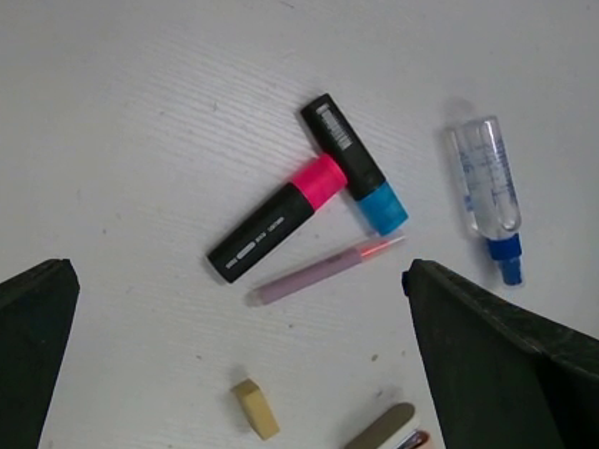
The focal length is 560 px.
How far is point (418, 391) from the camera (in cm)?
41.2
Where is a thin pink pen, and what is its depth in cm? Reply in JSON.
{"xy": [359, 253], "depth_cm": 39.1}
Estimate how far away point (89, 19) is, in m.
0.332
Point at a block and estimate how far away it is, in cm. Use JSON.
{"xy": [248, 392], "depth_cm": 34.9}
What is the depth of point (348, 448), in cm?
38.9
